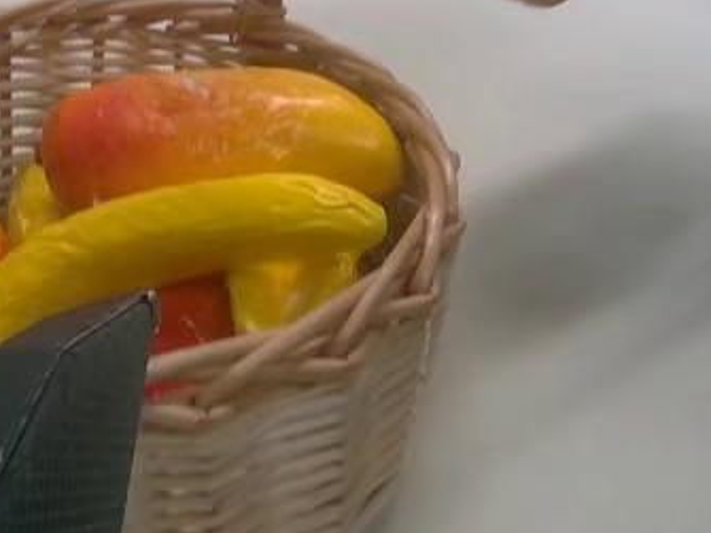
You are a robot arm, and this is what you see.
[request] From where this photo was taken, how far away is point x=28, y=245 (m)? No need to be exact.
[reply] ~0.23m
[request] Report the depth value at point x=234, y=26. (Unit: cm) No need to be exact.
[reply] ~31cm
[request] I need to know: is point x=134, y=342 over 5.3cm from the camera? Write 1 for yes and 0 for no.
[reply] 1
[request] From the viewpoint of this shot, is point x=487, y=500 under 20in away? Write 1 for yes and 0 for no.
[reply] 1
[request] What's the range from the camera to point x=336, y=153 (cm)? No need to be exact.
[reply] ~26cm
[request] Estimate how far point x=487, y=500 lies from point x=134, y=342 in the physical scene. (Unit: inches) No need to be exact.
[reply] ~8in
